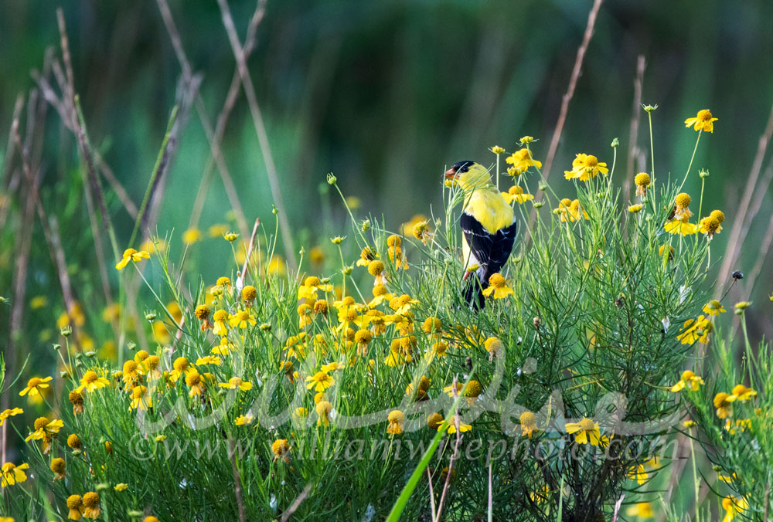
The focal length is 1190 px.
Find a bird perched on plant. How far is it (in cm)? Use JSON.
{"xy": [482, 228], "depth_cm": 99.5}
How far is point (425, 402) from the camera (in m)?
0.83
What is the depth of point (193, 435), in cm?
80.5
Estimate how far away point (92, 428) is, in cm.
82.3
